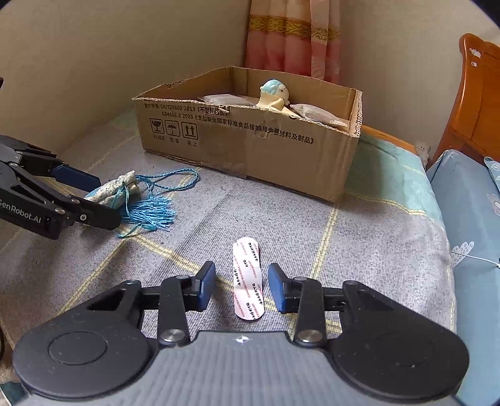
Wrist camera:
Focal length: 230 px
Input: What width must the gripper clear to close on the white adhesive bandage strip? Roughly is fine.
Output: Around 2 centimeters
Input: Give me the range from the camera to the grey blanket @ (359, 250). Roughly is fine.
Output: Around 18 centimeters
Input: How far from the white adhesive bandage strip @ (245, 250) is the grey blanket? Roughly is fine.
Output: Around 10 centimeters
